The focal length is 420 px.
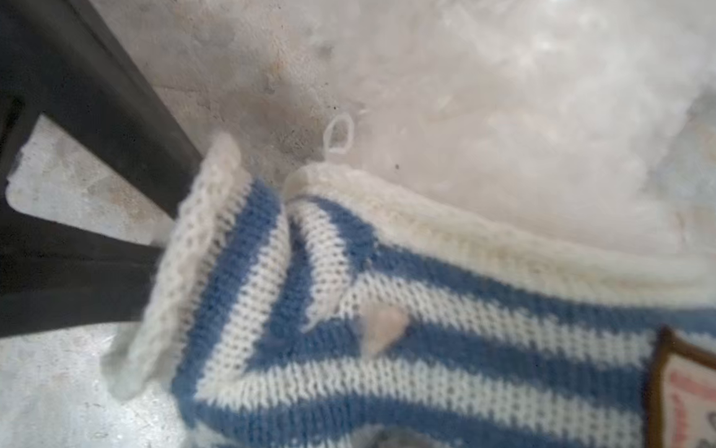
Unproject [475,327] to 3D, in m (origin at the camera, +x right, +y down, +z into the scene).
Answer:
(0.023, 0.020, 0.089)

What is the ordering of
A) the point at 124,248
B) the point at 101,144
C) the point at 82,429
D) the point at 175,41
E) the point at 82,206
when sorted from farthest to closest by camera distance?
the point at 175,41 > the point at 82,206 > the point at 82,429 > the point at 124,248 > the point at 101,144

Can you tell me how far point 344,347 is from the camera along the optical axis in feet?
0.266

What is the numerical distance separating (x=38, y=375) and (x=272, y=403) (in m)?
0.140

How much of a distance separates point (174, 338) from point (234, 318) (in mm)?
11

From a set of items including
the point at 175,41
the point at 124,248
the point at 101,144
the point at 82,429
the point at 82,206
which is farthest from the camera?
the point at 175,41

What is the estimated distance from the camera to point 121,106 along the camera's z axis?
6.2 cm

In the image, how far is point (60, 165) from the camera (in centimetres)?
18.7

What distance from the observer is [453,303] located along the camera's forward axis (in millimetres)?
90

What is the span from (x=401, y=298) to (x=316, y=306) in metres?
0.017

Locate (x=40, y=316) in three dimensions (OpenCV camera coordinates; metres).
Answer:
(-0.058, 0.016, 0.072)

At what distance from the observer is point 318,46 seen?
212 mm

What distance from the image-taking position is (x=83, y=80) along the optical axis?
0.189ft

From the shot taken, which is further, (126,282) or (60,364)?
(60,364)

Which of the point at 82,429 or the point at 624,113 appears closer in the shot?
the point at 624,113

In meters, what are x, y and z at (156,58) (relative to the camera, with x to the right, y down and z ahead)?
(-0.106, -0.081, 0.209)

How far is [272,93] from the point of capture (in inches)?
7.96

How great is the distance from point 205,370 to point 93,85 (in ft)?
0.161

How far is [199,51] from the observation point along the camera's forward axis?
0.211m

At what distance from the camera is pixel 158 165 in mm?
70

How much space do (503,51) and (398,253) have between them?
2.14 inches

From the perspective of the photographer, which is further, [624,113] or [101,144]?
[624,113]

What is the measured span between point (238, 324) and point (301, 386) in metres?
0.016
